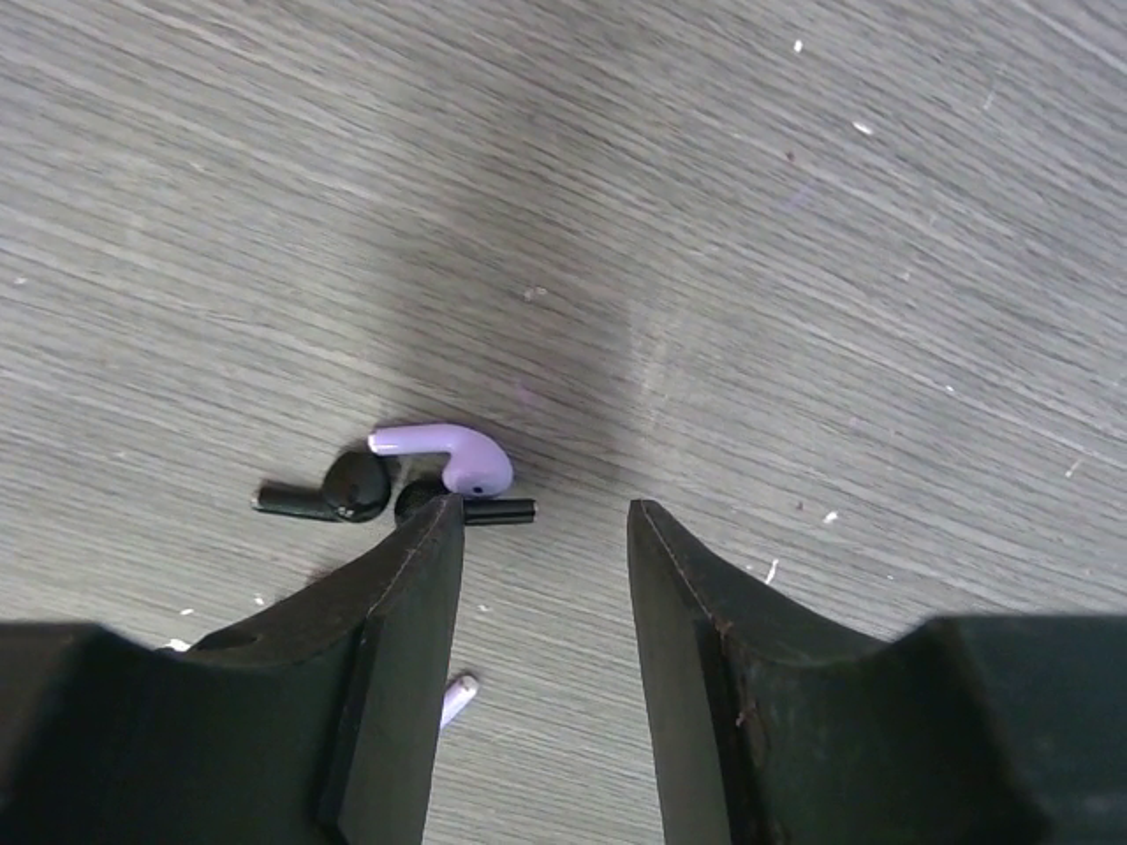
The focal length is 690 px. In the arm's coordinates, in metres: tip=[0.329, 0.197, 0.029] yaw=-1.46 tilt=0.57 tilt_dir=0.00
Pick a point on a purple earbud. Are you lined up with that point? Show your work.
Purple earbud: at (479, 467)
Going straight down, the gripper lands at: (540, 482)
Error right in the image ≈ -0.014 m
Error up in the image ≈ 0.006 m
Image right, in the arm's axes = (cos(yaw), sin(yaw)) = (cos(-1.46), sin(-1.46)) = (0.111, -0.994)
Image up, in the arm's axes = (-sin(yaw), cos(yaw)) = (0.994, 0.111)
Move = error right · image right + error up · image up = -0.014 · (0.111, -0.994) + 0.006 · (0.994, 0.111) = (0.004, 0.015) m
Target = tip + move = (0.329, 0.197) + (0.004, 0.015) = (0.333, 0.212) m
Distance to move = √(0.004² + 0.015²) = 0.016 m
Lined up (within 0.02 m)? 0.016 < 0.02, so yes
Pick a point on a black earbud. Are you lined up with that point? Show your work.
Black earbud: at (354, 493)
Going straight down, the gripper lands at: (540, 482)
Error right in the image ≈ -0.042 m
Error up in the image ≈ 0.002 m
Image right, in the arm's axes = (cos(yaw), sin(yaw)) = (cos(-1.46), sin(-1.46)) = (0.111, -0.994)
Image up, in the arm's axes = (-sin(yaw), cos(yaw)) = (0.994, 0.111)
Move = error right · image right + error up · image up = -0.042 · (0.111, -0.994) + 0.002 · (0.994, 0.111) = (-0.003, 0.042) m
Target = tip + move = (0.329, 0.197) + (-0.003, 0.042) = (0.326, 0.239) m
Distance to move = √((-0.003)² + 0.042²) = 0.042 m
Lined up (within 0.02 m)? 0.042 ≥ 0.02, so no
